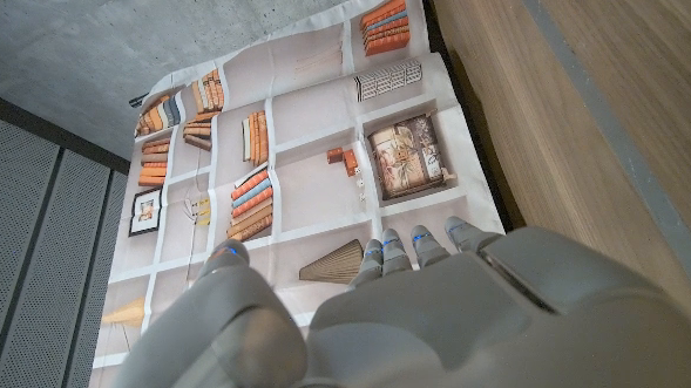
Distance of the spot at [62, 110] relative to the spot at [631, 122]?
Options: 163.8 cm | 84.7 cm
163.8 cm
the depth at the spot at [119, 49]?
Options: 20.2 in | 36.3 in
36.3 in
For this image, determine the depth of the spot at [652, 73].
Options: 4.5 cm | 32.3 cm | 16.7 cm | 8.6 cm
16.7 cm
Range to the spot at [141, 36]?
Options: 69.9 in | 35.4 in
35.4 in
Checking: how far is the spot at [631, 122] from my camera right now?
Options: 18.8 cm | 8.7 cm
18.8 cm
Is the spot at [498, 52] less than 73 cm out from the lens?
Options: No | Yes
Yes
